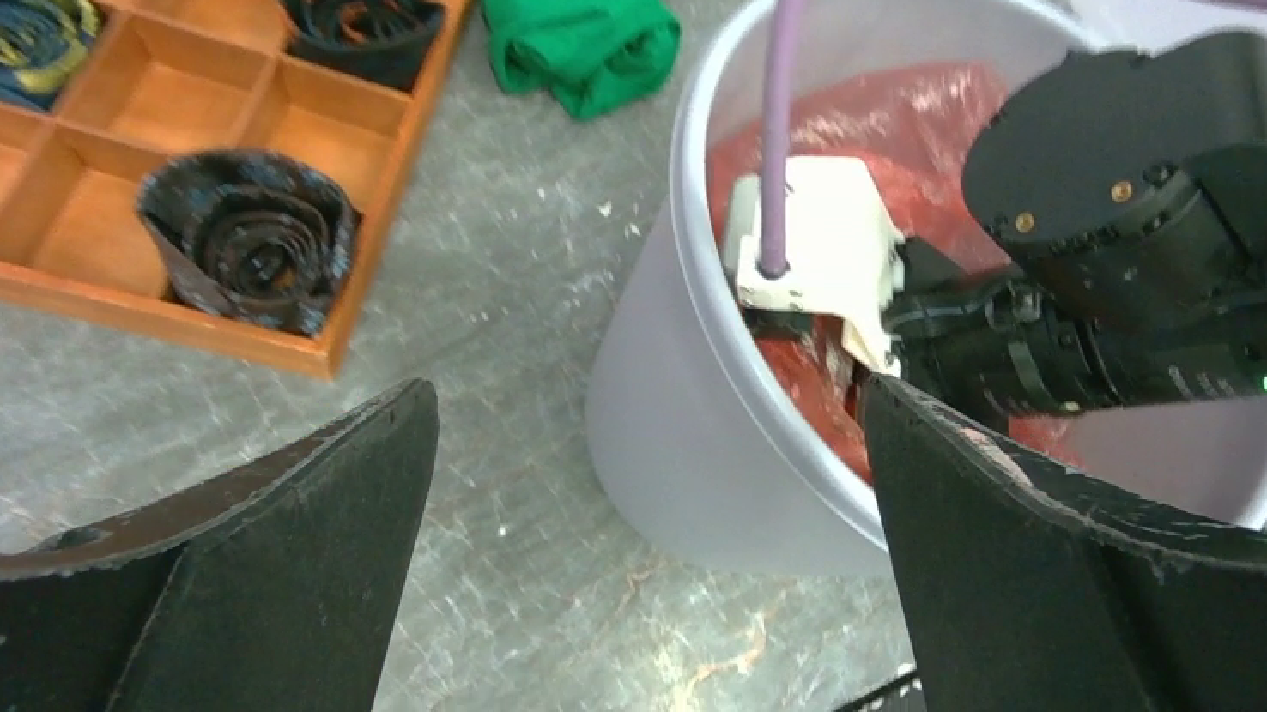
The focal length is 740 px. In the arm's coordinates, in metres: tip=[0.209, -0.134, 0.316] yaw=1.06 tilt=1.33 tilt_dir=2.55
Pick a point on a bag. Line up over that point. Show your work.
Bag: at (924, 112)
Where the gripper would land: (497, 557)
Gap right in the picture ≈ 0.145 m
Gap up in the picture ≈ 0.162 m
Picture right, in the arm's axes = (cos(yaw), sin(yaw)) = (cos(1.06), sin(1.06)) = (0.489, 0.872)
Picture up, in the arm's axes = (-sin(yaw), cos(yaw)) = (-0.872, 0.489)
Move = gap right · picture right + gap up · picture up = 0.145 · (0.489, 0.872) + 0.162 · (-0.872, 0.489) = (-0.070, 0.206) m
New position = tip + move = (0.209, -0.134) + (-0.070, 0.206) = (0.139, 0.072) m
Distance to move = √((-0.070)² + 0.206²) = 0.218 m
Lined up before the move (within 0.02 m)? 0.218 ≥ 0.02, so no
